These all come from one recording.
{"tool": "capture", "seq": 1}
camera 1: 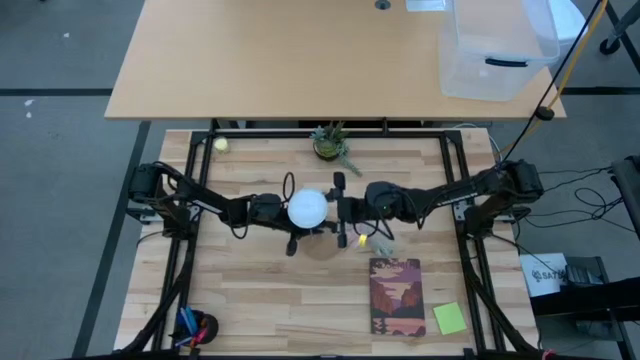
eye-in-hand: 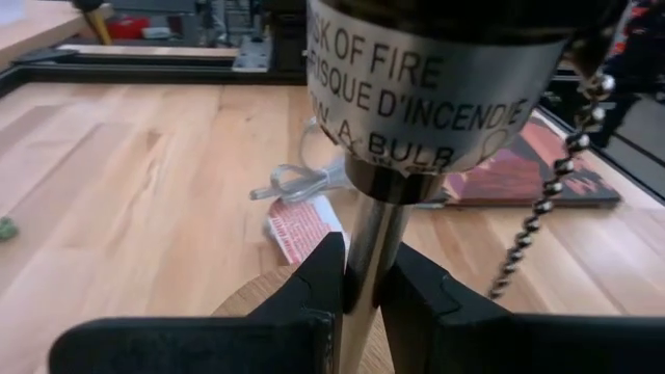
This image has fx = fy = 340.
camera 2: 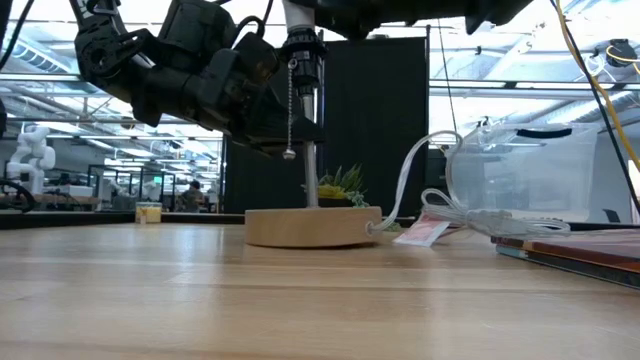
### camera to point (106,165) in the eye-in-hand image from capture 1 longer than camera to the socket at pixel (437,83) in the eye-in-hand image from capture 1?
Yep

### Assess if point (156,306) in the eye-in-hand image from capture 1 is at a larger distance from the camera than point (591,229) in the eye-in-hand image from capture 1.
Nope

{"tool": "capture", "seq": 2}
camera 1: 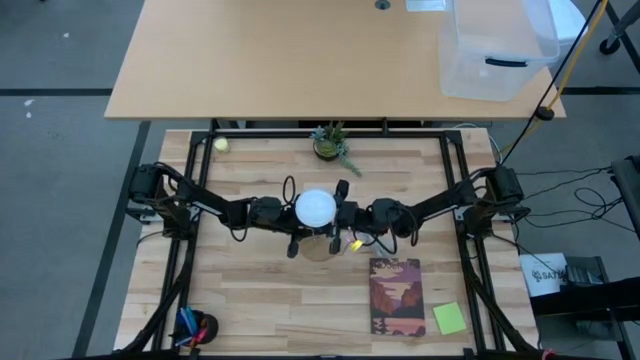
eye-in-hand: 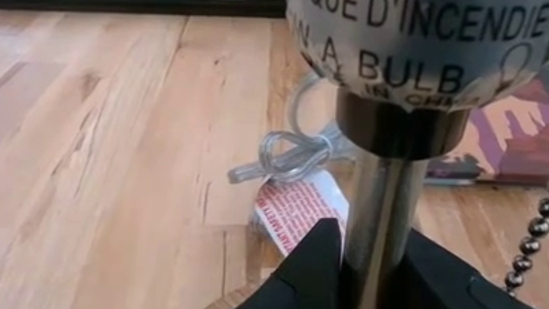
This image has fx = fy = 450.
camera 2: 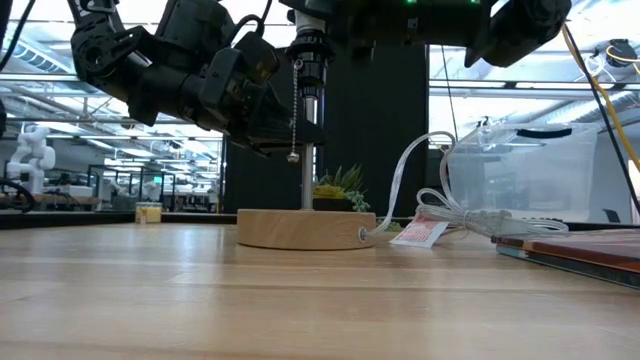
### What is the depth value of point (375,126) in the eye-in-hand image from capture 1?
Approx. 63 mm

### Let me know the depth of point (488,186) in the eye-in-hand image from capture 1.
Approx. 296 mm

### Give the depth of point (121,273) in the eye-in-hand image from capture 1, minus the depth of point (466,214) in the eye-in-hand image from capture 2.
-40 mm

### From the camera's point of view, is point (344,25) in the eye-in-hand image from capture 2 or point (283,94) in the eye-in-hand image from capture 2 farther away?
Point (283,94) in the eye-in-hand image from capture 2

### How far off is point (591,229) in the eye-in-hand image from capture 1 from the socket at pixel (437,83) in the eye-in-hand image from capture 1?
Approx. 312 mm

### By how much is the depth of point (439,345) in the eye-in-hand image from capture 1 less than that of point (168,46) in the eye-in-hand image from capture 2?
373 mm

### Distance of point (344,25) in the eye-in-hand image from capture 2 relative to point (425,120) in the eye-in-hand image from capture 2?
Approx. 19 mm

